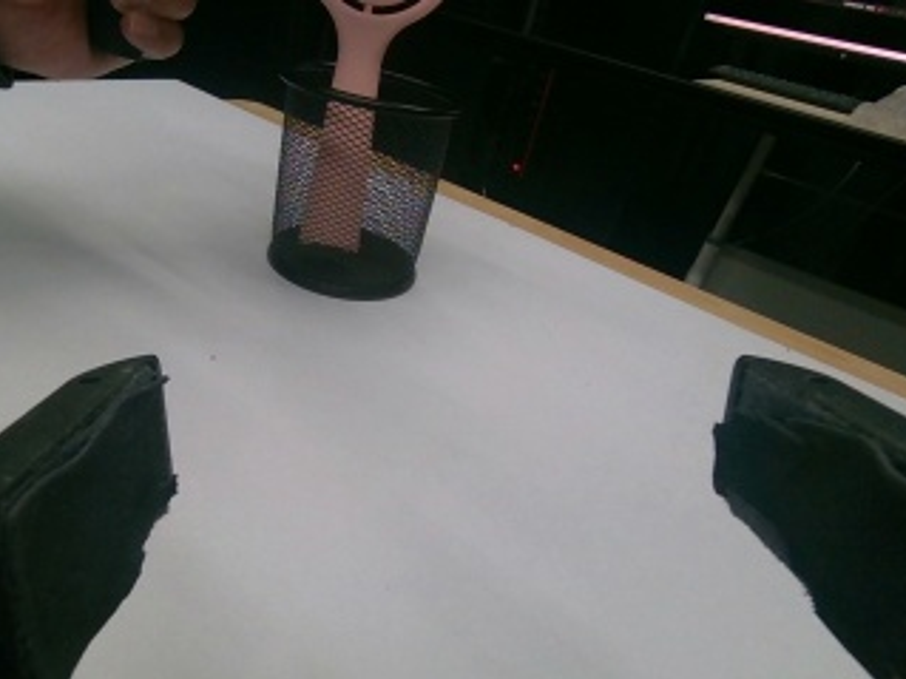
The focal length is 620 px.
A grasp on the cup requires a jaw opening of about 0.077 m.
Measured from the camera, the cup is 0.278 m away.
